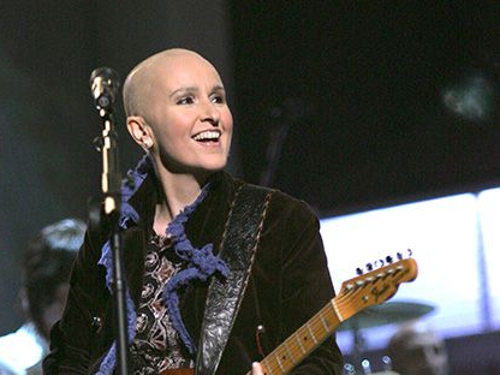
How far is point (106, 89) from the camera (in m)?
4.809
